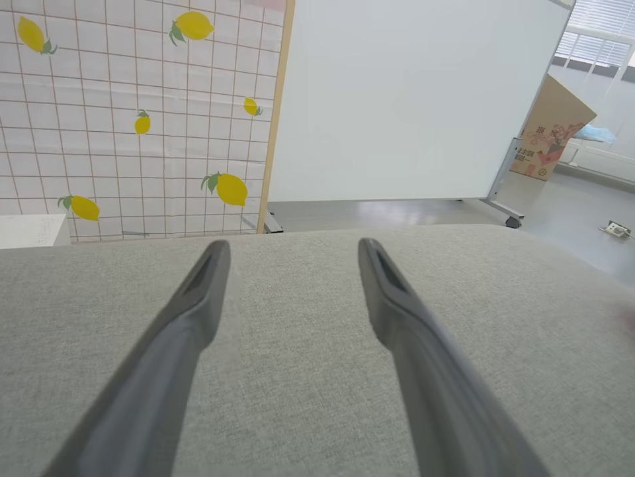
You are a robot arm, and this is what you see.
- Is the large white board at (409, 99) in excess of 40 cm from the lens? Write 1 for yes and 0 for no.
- 1
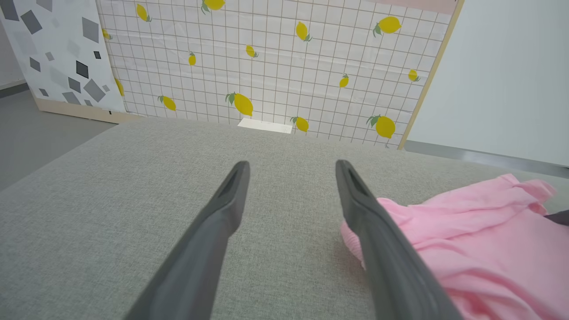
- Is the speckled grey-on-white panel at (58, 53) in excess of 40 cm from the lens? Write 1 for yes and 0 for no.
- 1
